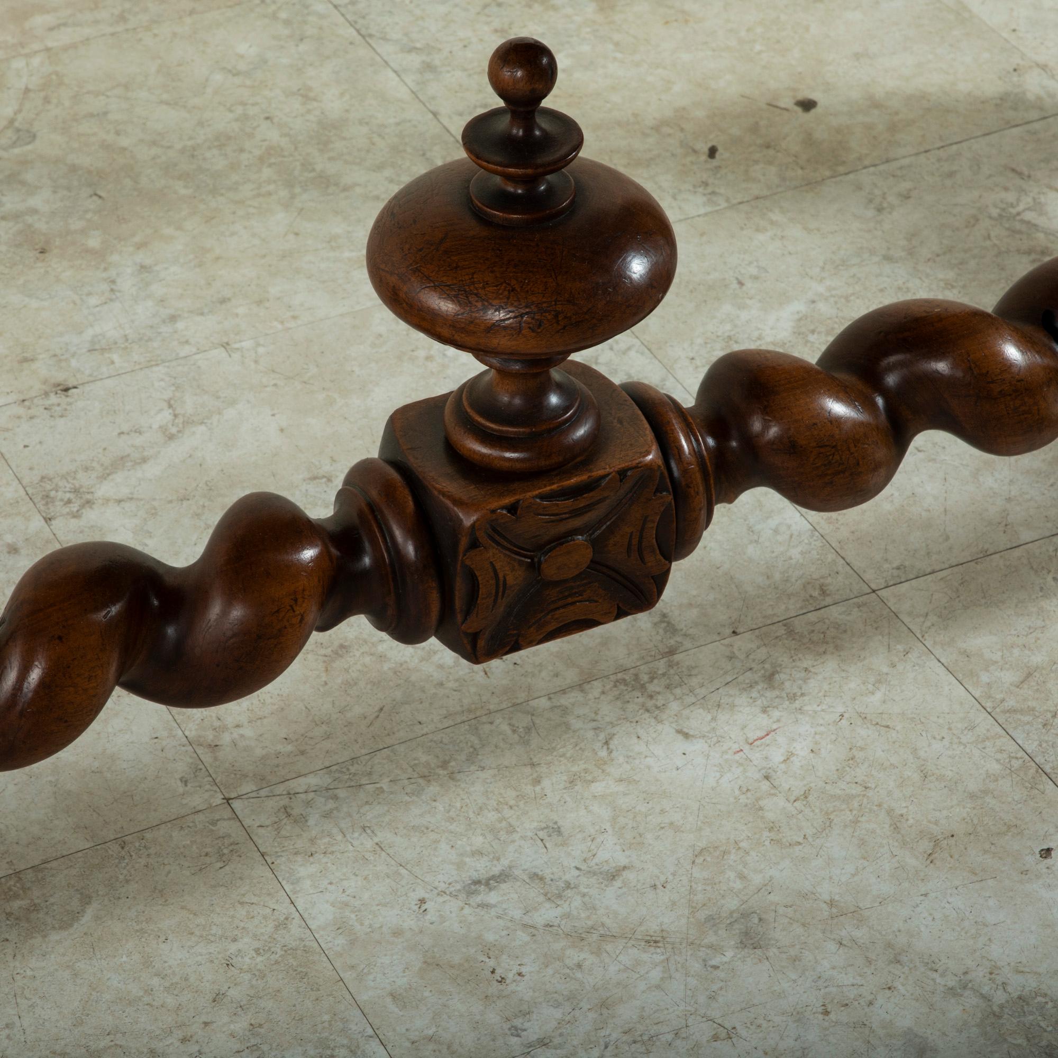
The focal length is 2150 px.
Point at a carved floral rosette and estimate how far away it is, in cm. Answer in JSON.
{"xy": [567, 562], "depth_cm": 86.0}
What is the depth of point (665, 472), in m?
0.860
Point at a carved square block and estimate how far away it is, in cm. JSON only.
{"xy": [539, 529], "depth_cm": 84.2}
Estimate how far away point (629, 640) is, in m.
1.119
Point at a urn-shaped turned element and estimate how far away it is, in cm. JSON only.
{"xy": [522, 265], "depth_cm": 76.4}
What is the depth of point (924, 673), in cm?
109.2
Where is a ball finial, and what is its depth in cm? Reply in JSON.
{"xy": [521, 140], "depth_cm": 77.0}
